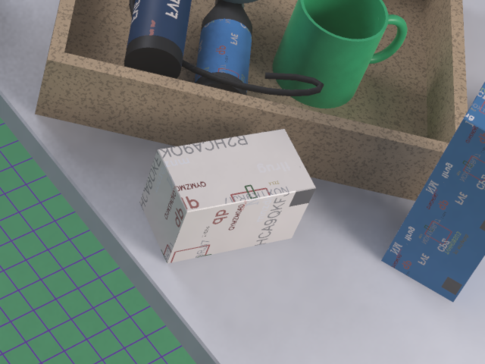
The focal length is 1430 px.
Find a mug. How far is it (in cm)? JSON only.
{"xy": [333, 51], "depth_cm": 136.4}
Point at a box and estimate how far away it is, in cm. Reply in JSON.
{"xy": [226, 194], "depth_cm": 122.6}
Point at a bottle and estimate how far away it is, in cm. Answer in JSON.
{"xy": [225, 45], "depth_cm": 137.3}
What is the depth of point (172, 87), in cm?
129.1
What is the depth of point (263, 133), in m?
1.282
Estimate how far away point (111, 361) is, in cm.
193.3
